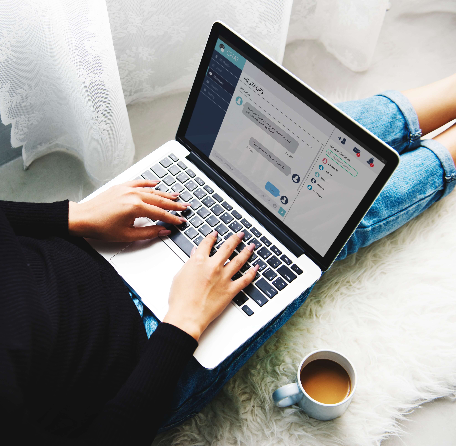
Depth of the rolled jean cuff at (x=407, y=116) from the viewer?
roughly 1098 mm
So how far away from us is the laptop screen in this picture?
roughly 903 mm
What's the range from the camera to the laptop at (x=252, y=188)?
roughly 967 mm
